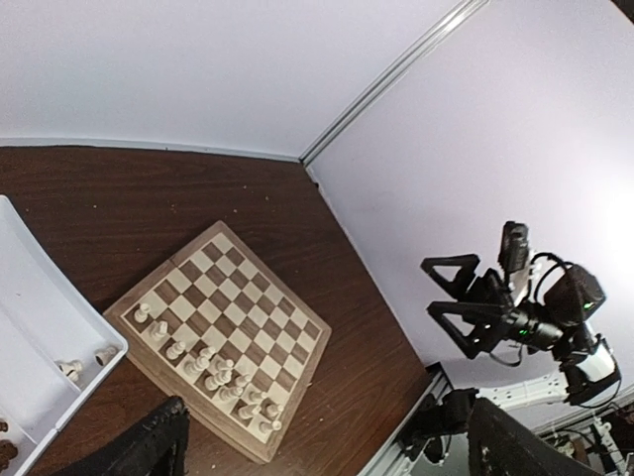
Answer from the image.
Please report the left/right offset of the white tray at (50, 326) from the gripper. Answer in inches.
To line the gripper up with the white tray at (50, 326), it needs to move 13.1 inches to the left.

how far left or right do the fingers have to go to be in line with the board at (219, 297)
Answer in inches.
Seen from the wrist camera, the board at (219, 297) is offset from the fingertips by 6.5 inches to the left.

Along the gripper's pointing direction, how far is the fingertip plane from the board at (219, 297) in inches?
Moving straight along its axis, the tool tip reaches the level of the board at (219, 297) after 13.5 inches.

Along the approach direction, how far is the white tray at (50, 326) past the fingertips in inches?
The fingertips would come level with the white tray at (50, 326) after a forward move of 6.5 inches.

